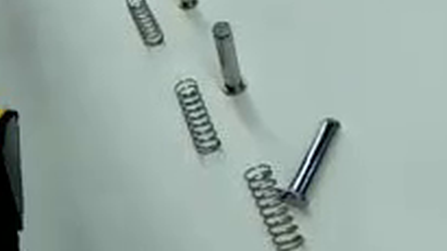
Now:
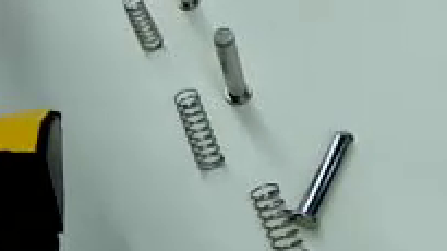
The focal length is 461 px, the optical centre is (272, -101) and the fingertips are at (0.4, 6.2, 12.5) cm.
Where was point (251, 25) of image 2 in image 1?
[247, 21]
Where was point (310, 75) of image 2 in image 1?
[302, 68]
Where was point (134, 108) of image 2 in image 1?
[135, 98]
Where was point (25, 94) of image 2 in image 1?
[27, 87]
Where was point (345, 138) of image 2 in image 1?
[332, 125]
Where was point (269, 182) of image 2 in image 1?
[262, 163]
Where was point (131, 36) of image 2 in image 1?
[134, 31]
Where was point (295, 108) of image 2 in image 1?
[288, 97]
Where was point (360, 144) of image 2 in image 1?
[348, 130]
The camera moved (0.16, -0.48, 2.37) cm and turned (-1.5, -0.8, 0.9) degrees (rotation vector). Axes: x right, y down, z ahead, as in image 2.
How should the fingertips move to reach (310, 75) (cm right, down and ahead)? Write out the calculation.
Same point in image 1: (302, 68)
Lens distortion: significant, but it mostly cancels in the depth
Without the rotation = (302, 68) rotated by (1.5, 0.8, -0.9) degrees = (311, 54)
Disparity in y = 54 - 75 = -21 px
Pixels from centre = 54 - (-101) = 155 px
Depth = (focal length * move down - pixels from centre * move ahead) / disparity = (461 * (-0.48) - 155 * 2.37) / (-21) = (-221.28 - 367.35) / (-21) = -588.63 / (-21) = 28.0 cm
Right of the camera ~ 2.5 cm
Down from the camera ~ 11.3 cm
Offset = (right, down, depth) - fingertips = (2.5, 11.3, 28.0) - (0.4, 6.2, 12.5) = (2.1, 5.1, 15.5) cm
Between the fingers? no
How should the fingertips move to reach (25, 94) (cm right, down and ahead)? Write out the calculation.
Same point in image 1: (27, 87)
Lens distortion: too large to triangulate
Depth ~ 27.0 cm
Right of the camera ~ -17.4 cm
Down from the camera ~ 13.8 cm
Offset = (right, down, depth) - fingertips = (-17.4, 13.8, 27.0) - (0.4, 6.2, 12.5) = (-17.8, 7.6, 14.5) cm
Between the fingers? no
